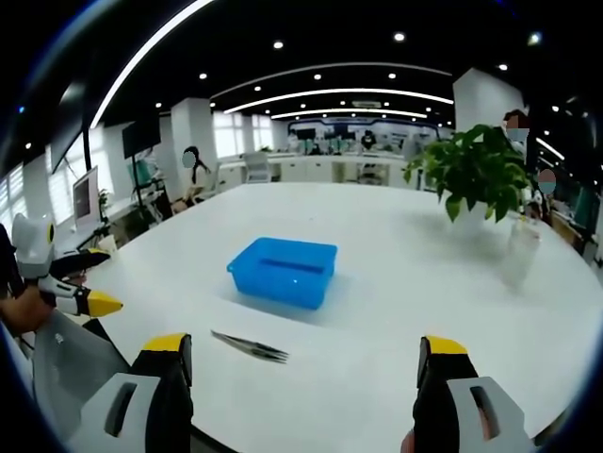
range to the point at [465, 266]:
34.2 centimetres
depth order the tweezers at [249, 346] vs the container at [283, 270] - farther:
The container
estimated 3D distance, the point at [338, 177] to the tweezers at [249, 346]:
308.0 centimetres
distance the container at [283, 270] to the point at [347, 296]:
13.9 centimetres
